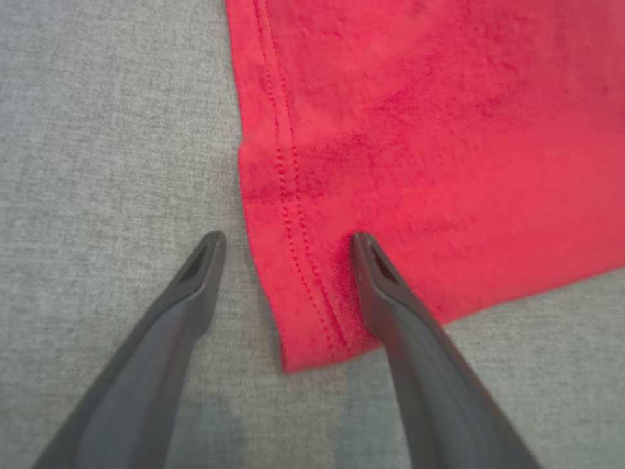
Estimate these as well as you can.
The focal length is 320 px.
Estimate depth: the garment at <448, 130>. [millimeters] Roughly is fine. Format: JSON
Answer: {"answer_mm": 124}
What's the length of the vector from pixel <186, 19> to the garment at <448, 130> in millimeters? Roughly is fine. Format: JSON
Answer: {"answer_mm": 107}
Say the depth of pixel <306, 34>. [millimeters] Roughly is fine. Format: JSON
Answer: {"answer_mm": 115}
